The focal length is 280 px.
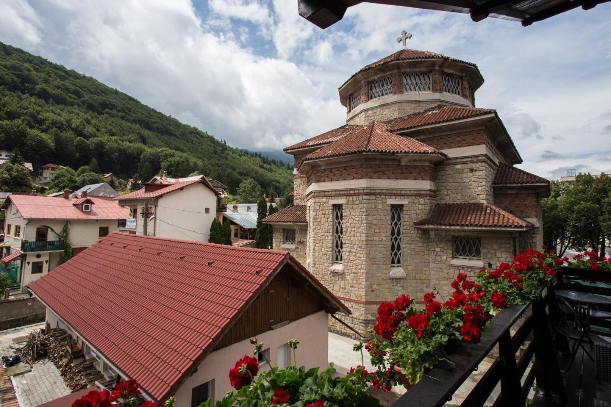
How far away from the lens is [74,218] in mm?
23328

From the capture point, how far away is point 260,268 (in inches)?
235

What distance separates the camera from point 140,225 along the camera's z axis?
23.8m

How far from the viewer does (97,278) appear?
8.55m

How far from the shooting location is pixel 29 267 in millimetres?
21578

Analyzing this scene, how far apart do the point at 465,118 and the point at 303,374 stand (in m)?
11.5

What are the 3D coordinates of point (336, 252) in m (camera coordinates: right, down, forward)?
(1.25, 2.00, 11.49)

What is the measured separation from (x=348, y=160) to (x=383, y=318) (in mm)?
9336

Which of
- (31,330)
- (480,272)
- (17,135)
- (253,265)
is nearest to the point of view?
(480,272)

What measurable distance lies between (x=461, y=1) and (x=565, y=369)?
11.4 feet

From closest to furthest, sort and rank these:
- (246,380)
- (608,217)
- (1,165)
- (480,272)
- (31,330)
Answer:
(246,380) → (480,272) → (31,330) → (608,217) → (1,165)

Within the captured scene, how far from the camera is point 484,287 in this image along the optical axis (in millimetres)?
3096

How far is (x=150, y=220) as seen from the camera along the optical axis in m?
23.2

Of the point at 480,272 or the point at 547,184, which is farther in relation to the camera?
the point at 547,184

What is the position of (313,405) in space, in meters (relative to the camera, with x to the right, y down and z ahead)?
(0.03, 0.83, 1.17)

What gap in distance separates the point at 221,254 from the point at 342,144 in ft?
23.3

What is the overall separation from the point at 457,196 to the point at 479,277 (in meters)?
8.33

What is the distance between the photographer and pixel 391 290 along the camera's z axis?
34.8ft

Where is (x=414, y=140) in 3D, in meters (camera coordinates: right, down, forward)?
(4.49, -2.60, 11.69)

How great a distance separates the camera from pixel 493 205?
412 inches

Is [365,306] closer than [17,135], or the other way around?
[365,306]

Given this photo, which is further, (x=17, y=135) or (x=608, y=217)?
(x=17, y=135)

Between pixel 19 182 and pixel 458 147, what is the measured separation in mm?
64843
